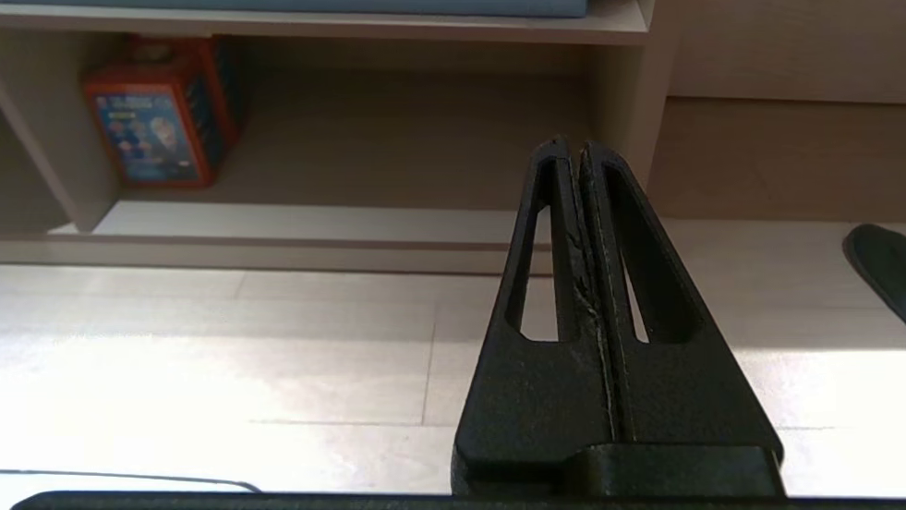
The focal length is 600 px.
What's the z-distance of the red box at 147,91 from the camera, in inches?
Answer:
34 inches.
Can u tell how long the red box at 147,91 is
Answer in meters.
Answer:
0.22 meters.
